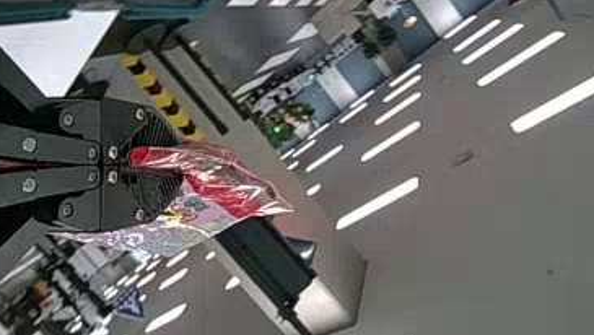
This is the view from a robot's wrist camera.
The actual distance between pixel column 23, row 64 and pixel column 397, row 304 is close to 2.74 m.
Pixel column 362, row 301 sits 3.03 m from the camera.
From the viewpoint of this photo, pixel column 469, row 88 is 5.98 m away.
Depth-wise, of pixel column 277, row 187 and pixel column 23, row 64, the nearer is pixel column 23, row 64.
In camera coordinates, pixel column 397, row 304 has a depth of 2.69 m.
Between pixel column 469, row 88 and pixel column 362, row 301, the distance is 4.54 m.
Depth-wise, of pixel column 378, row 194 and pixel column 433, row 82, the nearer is pixel column 378, row 194.
